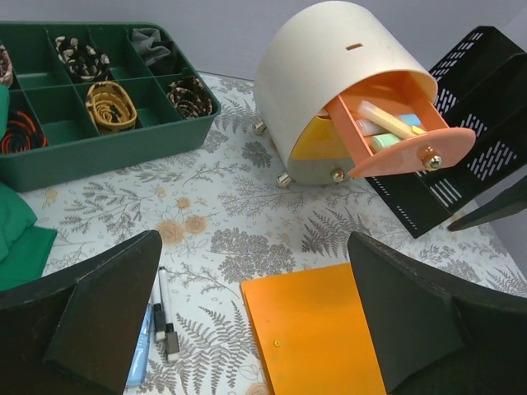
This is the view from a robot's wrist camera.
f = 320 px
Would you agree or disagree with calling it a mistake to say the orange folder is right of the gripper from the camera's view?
disagree
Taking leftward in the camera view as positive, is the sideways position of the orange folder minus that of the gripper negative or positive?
negative
